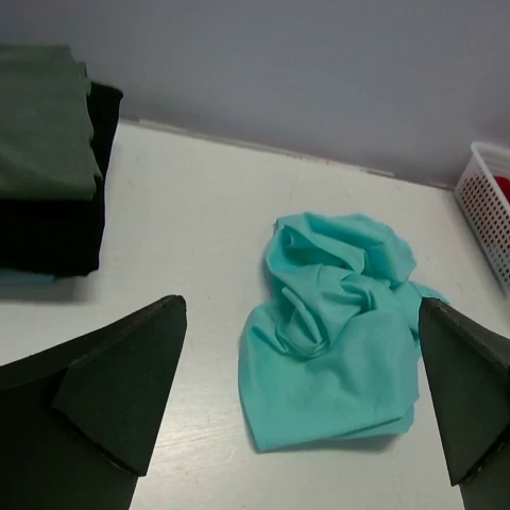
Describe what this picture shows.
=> A crumpled turquoise cloth lies on a white surface between two dark gripper fingers, with a stack of folded fabric on the left and part of a white perforated basket on the right.
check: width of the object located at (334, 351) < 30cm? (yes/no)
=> yes
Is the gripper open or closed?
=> The gripper is open.
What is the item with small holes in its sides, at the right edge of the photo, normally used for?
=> It is a basket, normally used for holding or storing things.
